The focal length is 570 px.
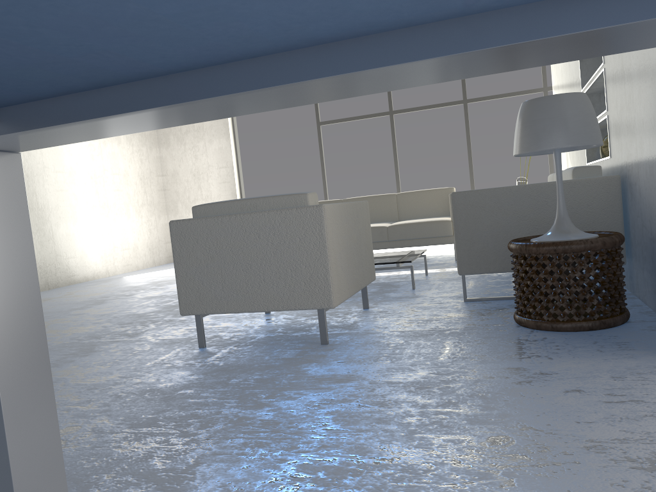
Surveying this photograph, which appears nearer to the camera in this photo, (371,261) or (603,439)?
(603,439)

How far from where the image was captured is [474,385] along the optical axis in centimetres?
171

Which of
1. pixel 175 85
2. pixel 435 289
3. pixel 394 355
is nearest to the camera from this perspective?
pixel 175 85

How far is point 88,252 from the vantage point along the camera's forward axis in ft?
22.6

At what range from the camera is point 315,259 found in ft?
7.80

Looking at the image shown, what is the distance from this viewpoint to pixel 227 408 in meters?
1.74

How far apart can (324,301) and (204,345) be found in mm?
631

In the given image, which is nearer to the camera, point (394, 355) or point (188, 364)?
point (394, 355)

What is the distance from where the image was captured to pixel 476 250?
2.95 m

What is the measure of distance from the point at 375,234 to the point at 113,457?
387 cm

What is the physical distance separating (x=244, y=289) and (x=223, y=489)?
132 centimetres

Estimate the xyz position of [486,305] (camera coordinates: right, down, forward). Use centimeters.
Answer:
(81, 30, 290)

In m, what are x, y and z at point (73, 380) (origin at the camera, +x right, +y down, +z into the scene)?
(-1.02, 0.54, 2.27)

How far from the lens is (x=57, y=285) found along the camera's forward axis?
20.9ft

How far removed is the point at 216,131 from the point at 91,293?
350 centimetres

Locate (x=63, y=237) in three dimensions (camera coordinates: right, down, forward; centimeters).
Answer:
(-303, -10, 652)

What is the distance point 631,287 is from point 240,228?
1.94 meters

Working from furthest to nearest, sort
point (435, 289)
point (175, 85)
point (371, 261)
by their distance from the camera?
point (435, 289)
point (371, 261)
point (175, 85)

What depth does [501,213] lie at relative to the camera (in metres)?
2.90

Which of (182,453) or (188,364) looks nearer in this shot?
(182,453)

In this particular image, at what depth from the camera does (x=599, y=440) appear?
4.15 ft

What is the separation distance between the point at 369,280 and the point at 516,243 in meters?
0.87

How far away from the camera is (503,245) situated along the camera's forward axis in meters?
2.91
